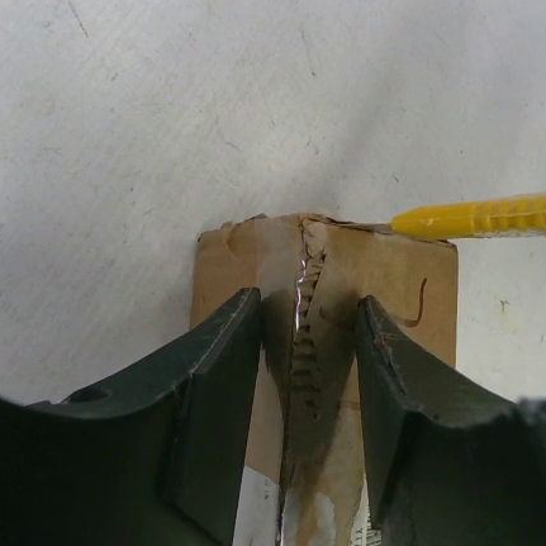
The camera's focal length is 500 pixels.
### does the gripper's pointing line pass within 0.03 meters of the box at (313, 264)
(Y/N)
Y.

